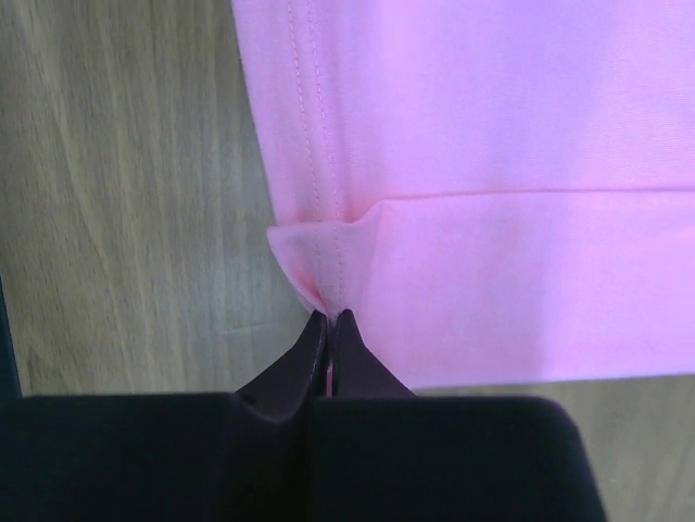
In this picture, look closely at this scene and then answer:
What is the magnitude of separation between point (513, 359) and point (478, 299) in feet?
0.10

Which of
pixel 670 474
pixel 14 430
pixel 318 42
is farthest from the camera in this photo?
pixel 670 474

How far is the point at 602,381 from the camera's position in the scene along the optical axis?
17.2 centimetres

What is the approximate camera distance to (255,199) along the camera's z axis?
14.9cm

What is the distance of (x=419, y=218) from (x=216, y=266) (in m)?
0.07

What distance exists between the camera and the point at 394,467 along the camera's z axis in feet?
0.10

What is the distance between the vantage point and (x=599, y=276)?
0.507 ft

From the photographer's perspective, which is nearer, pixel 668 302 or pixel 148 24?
pixel 148 24

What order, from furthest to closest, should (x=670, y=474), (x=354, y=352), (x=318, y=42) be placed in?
(x=670, y=474) > (x=318, y=42) > (x=354, y=352)

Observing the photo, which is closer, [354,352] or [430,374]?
[354,352]

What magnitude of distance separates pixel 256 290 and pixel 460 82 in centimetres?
10.0

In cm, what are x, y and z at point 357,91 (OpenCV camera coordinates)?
(0.3, -5.5, 13.6)

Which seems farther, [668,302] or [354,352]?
[668,302]

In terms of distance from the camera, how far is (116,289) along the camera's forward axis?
0.16 m

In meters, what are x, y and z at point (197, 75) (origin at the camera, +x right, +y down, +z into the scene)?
(-0.049, -0.060, 0.137)

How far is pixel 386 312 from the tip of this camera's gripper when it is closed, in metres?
0.02

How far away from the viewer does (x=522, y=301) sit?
155mm

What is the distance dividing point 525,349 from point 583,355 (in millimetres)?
25

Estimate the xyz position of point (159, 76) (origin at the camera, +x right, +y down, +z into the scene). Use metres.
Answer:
(-0.061, -0.060, 0.137)

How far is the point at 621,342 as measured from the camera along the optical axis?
164mm

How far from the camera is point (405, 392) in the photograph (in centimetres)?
8.1

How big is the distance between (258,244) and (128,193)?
4.8cm

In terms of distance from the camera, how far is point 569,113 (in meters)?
0.14

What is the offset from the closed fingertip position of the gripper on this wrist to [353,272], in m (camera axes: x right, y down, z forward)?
(0.007, -0.016, 0.004)

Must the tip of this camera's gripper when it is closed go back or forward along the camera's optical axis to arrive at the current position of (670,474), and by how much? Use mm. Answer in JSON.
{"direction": "forward", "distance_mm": 38}

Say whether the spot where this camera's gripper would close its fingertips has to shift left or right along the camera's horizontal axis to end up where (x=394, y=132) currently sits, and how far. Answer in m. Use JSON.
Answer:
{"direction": "right", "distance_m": 0.020}
